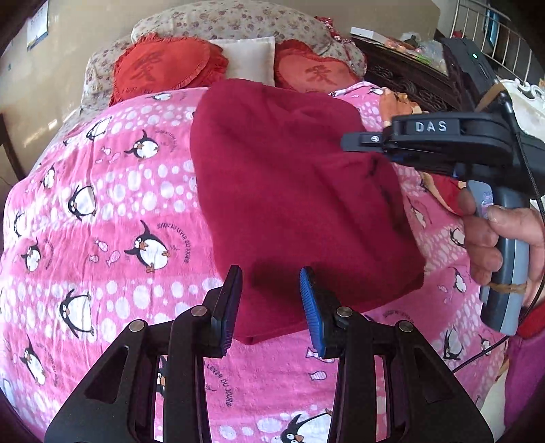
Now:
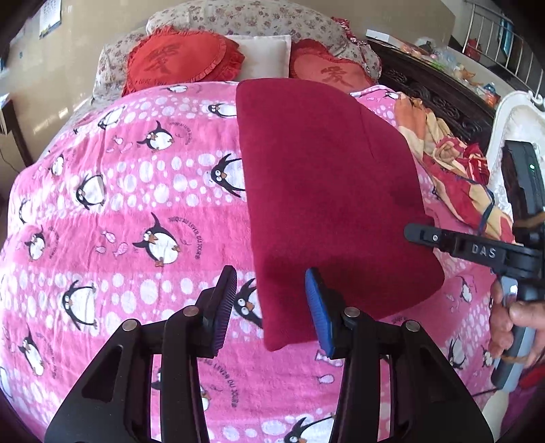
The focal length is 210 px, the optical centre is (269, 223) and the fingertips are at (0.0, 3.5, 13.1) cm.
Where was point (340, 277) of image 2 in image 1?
[328, 275]
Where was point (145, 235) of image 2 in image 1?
[136, 242]
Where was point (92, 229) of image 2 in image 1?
[85, 239]
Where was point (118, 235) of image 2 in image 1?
[110, 244]
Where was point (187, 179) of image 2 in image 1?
[173, 186]
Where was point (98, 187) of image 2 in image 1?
[89, 198]
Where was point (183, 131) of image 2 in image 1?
[169, 139]
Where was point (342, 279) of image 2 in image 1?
[331, 276]
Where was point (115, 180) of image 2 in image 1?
[105, 190]
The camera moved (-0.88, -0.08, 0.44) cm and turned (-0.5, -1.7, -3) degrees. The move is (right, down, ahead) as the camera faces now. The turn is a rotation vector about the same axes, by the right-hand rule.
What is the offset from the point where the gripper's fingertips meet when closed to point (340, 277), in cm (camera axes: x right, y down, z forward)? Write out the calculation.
Same point in image 1: (328, 275)
Lens distortion: too large to triangulate
Depth ~ 15.4 cm
Right of the camera ~ 5.5 cm
Down from the camera ~ 4.3 cm
From the fingertips = (right, down, depth) - fingertips = (5.5, 4.3, 15.4) - (0.0, 3.5, 13.1) = (5.5, 0.8, 2.3) cm
Between the fingers? no
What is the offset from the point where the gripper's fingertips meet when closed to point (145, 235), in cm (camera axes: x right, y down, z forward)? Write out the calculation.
Same point in image 1: (136, 242)
Lens distortion: too large to triangulate
Depth ~ 19.4 cm
Right of the camera ~ -13.1 cm
Down from the camera ~ 1.3 cm
From the fingertips = (right, down, depth) - fingertips = (-13.1, 1.3, 19.4) - (0.0, 3.5, 13.1) = (-13.1, -2.2, 6.3) cm
Between the fingers? no
